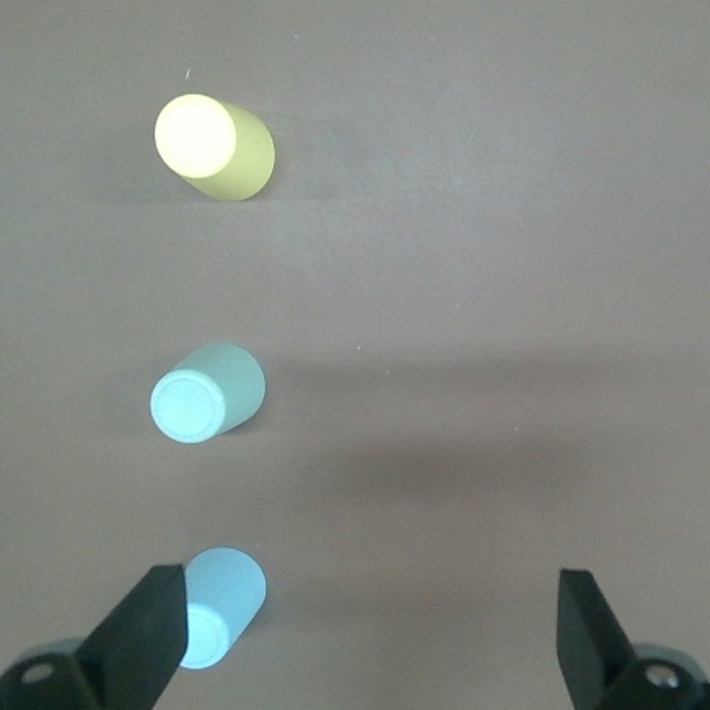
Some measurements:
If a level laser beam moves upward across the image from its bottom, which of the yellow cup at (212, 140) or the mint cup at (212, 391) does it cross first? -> the mint cup
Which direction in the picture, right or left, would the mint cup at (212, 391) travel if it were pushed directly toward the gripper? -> right
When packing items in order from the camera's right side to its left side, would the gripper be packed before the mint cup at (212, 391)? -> yes
